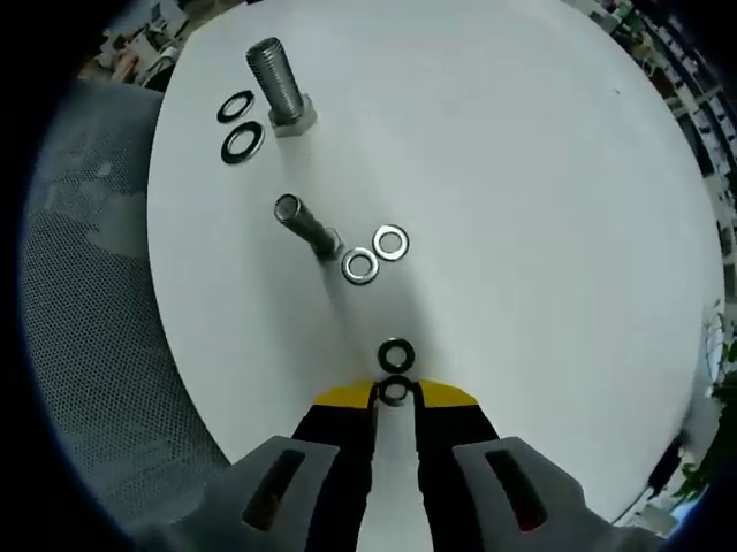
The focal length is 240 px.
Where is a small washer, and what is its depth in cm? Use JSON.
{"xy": [387, 229], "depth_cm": 12.7}
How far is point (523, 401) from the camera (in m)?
0.123
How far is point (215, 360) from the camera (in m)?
0.120
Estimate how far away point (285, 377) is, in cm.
12.1
